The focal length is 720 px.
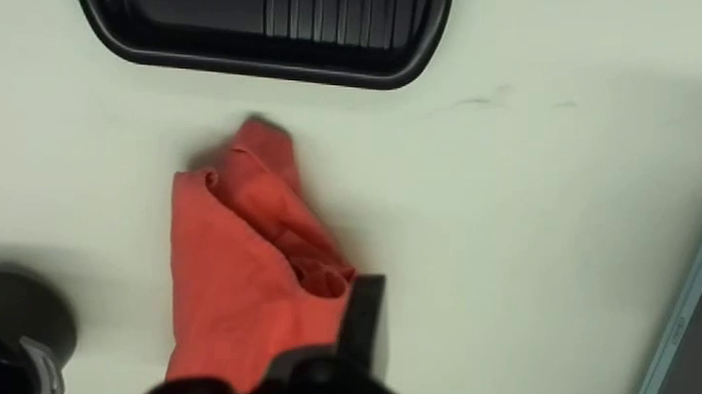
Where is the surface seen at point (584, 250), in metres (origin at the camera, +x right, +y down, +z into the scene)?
(0.200, 0.046, 0.596)

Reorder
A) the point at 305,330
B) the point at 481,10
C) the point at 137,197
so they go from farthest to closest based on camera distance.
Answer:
the point at 137,197, the point at 305,330, the point at 481,10

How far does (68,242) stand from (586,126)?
443mm

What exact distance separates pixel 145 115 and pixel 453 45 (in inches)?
9.64

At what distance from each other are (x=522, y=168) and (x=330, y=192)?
158 mm

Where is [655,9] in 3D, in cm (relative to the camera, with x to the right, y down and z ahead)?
(22.1, -13.7, 50.3)

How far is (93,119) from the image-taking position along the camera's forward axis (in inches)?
23.17

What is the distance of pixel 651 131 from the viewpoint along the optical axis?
54.4 centimetres

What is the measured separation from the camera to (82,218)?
0.630 m

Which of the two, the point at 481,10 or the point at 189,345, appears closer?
the point at 481,10

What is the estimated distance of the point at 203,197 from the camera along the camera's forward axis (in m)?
0.542

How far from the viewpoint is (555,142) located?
556 mm

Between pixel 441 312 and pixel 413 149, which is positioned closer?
pixel 413 149

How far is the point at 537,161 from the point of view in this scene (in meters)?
0.565

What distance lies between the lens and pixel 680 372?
55.0 centimetres

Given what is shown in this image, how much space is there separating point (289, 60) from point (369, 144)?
3.62 inches

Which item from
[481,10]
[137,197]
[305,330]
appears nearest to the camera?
[481,10]

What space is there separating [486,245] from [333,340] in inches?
5.98

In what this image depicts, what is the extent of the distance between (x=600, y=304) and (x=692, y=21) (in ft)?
0.836

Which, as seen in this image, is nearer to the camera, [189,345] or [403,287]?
[189,345]

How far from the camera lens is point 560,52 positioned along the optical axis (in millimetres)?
525

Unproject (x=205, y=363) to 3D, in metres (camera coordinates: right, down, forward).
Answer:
(-0.112, 0.131, 0.577)

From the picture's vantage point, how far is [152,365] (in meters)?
0.693
